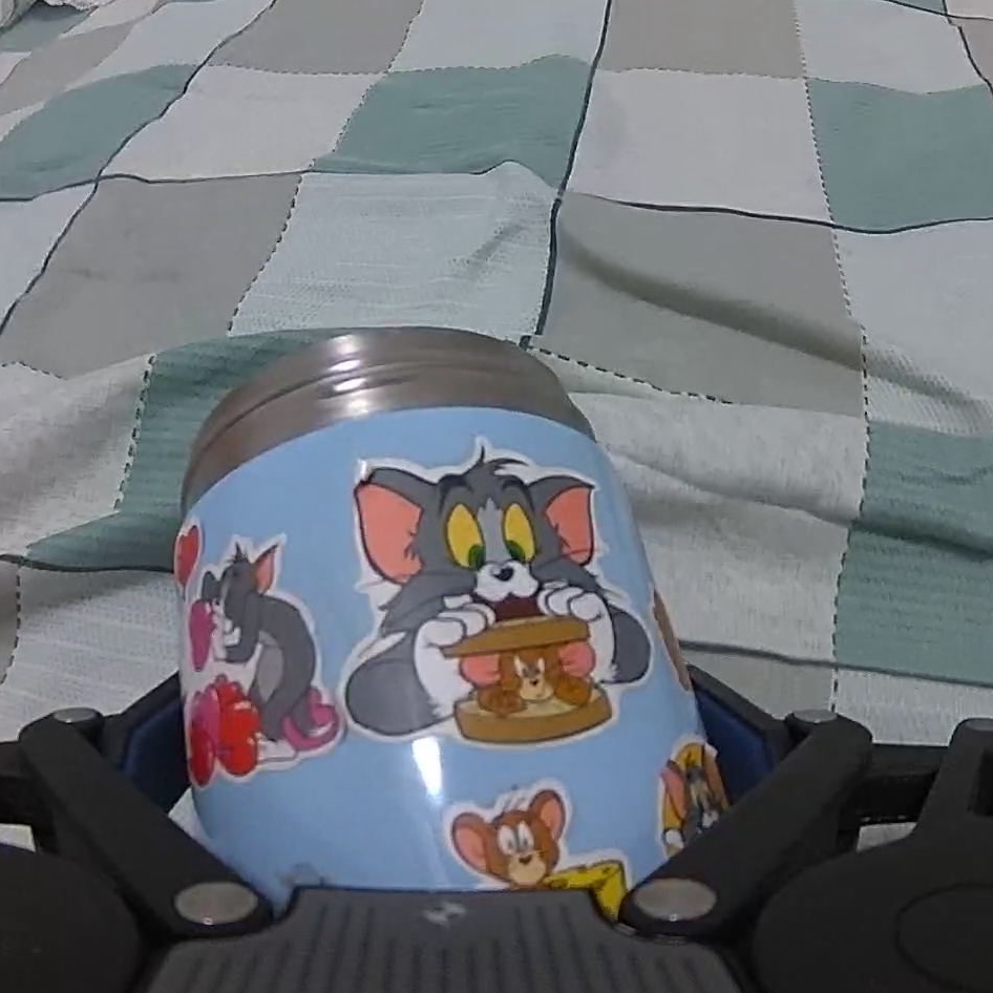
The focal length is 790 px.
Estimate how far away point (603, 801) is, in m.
0.084
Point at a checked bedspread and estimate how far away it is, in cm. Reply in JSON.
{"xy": [663, 128], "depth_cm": 28.6}
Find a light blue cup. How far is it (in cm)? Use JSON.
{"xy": [443, 653], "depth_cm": 9.0}
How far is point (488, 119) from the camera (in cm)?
29.8
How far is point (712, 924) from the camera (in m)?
0.057
